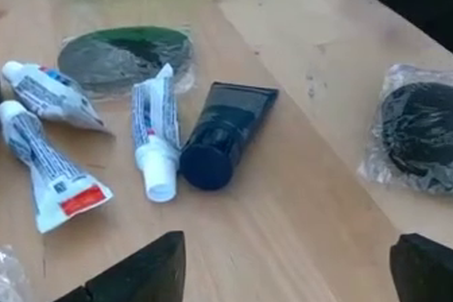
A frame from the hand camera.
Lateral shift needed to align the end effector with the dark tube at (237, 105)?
1.5cm to the left
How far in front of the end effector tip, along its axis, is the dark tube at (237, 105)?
approximately 16.8cm
